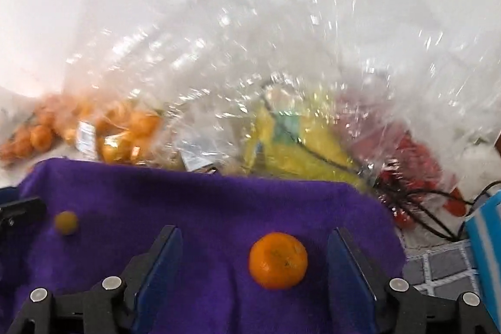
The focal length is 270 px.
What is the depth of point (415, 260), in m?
0.186
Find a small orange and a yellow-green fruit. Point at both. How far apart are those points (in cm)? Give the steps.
Small orange: at (277, 263), depth ≈ 17.3 cm
Yellow-green fruit: at (65, 222), depth ≈ 20.7 cm
Offset in the image plane ≈ 19.8 cm
Depth offset = 20.7 − 17.3 = 3.4 cm
Distance = √(offset in the image plane² + depth offset²) = √(19.8² + 3.4²) = 20.1 cm
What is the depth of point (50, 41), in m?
0.293
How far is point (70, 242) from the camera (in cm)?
20.9
